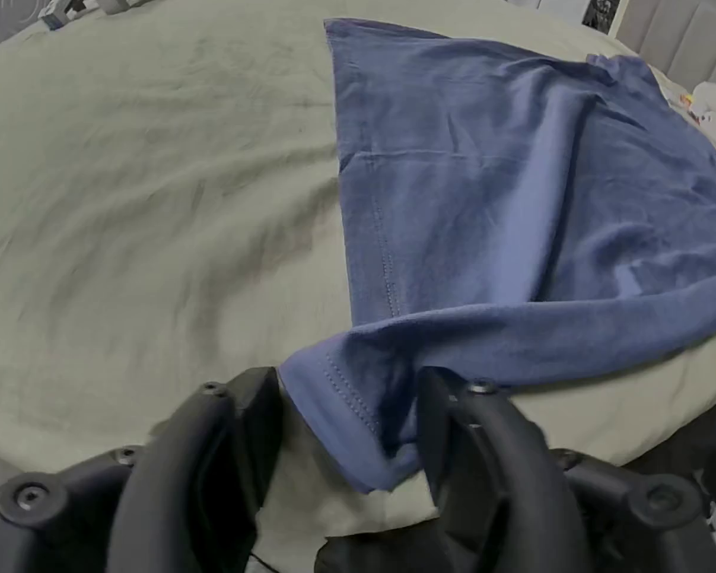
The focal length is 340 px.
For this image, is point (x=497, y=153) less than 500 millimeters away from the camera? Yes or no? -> Yes
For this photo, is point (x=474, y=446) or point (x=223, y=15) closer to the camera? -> Point (x=474, y=446)
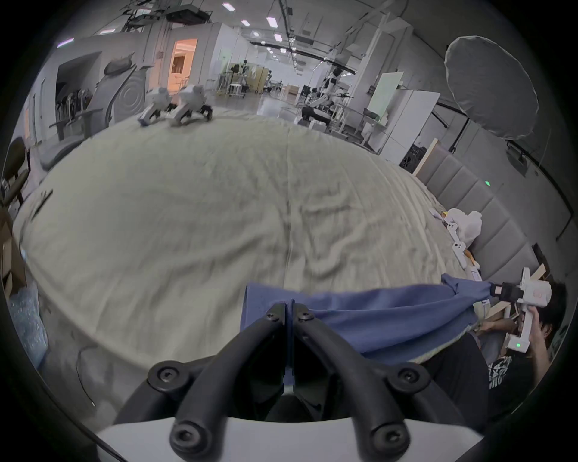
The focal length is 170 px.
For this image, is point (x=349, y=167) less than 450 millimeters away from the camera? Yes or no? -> No
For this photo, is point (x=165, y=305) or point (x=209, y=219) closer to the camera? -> Point (x=165, y=305)
